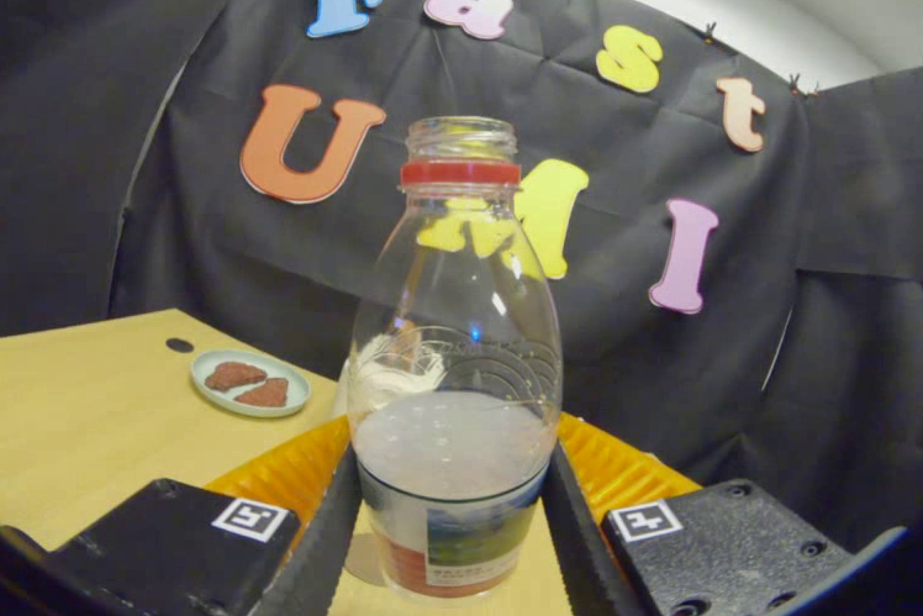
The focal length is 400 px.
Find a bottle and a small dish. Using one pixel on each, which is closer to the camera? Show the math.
Bottle: at (449, 383), depth: about 9.2 cm
Small dish: at (220, 356), depth: about 59.7 cm
Comparison: 9.2 < 59.7
Closer to the camera: bottle
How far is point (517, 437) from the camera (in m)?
0.094
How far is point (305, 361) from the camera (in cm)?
78.6
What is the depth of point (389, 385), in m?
0.096
